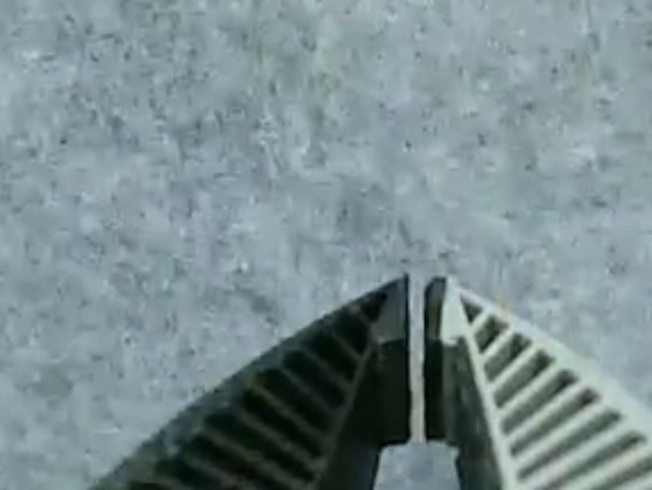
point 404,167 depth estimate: 15.1 centimetres
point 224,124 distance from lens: 16.4 centimetres
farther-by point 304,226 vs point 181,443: 5.7 centimetres
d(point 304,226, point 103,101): 4.2 centimetres
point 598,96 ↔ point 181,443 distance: 7.6 centimetres
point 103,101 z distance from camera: 17.3 centimetres
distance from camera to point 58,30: 17.7 centimetres
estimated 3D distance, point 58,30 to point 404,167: 6.6 centimetres
